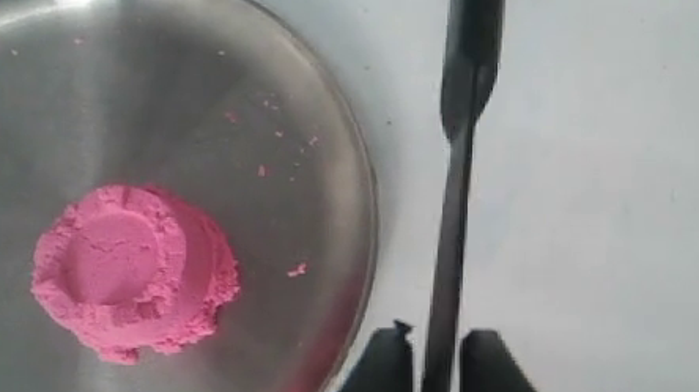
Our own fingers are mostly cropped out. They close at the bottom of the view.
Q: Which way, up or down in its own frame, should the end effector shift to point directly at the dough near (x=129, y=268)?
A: Move the gripper down.
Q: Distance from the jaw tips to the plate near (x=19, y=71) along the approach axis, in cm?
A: About 27.7 centimeters.
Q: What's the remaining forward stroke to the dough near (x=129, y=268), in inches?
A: 7.4 inches or so.
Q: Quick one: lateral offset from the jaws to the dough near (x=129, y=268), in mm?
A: 125 millimeters to the left, more or less.
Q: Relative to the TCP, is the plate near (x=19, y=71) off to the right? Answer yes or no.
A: No
